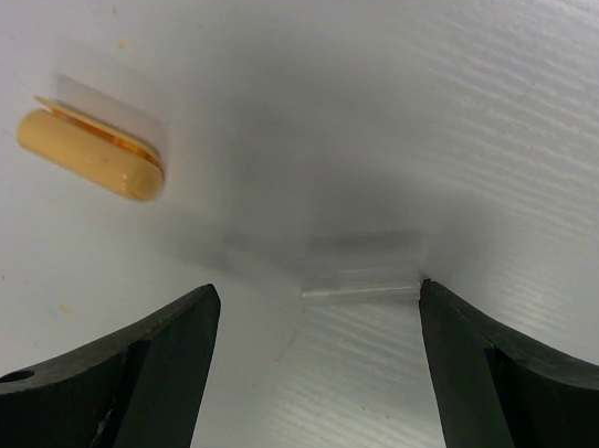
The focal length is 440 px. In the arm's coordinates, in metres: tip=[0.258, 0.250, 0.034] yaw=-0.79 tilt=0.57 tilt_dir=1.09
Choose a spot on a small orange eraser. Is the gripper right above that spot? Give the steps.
Small orange eraser: at (88, 153)
Going straight down, the gripper lands at: (326, 278)
Offset right in the image: about -0.070 m
Offset up in the image: about 0.048 m
Image right, in the arm's axes = (cos(yaw), sin(yaw)) = (cos(-0.79), sin(-0.79)) = (0.704, -0.710)
Image up, in the arm's axes = (-sin(yaw), cos(yaw)) = (0.710, 0.704)
Move = offset right * image right + offset up * image up = -0.070 * (0.704, -0.710) + 0.048 * (0.710, 0.704) = (-0.015, 0.083) m
New position = tip + move = (0.258, 0.250) + (-0.015, 0.083) = (0.243, 0.333) m
Length of the move = sqrt((-0.015)^2 + 0.083^2) = 0.084 m
Lined up (within 0.02 m)? 0.084 >= 0.02, so no
